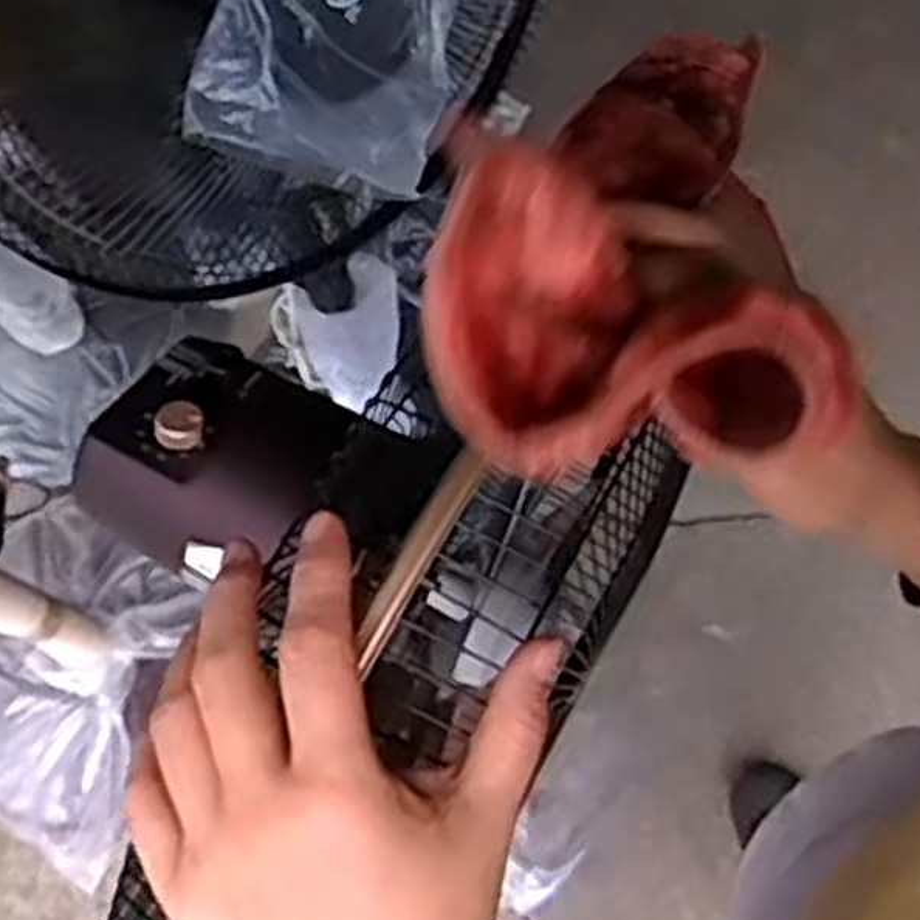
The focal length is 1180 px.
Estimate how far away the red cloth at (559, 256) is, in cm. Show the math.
Opposite edges: (698, 35), (698, 463)
Actual size ~ 14.1 cm
Size in pixels = 463 - 35 = 428 px
Depth = focal length * actual size / size in pixels = 1180 * 14.1 / 428 = 38.9 cm
